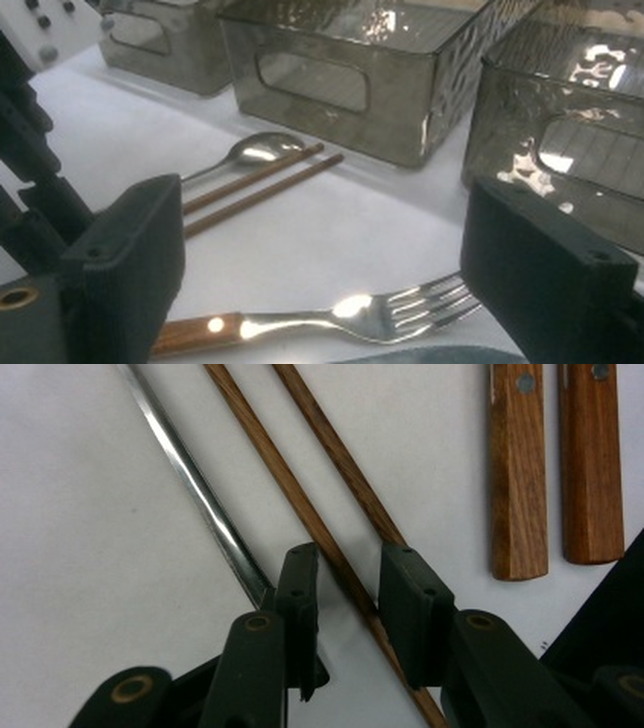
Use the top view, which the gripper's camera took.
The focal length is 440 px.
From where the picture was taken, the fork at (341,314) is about 20.1 cm away.
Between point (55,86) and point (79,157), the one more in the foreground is point (79,157).
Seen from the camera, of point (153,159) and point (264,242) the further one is point (153,159).
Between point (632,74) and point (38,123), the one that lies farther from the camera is point (632,74).
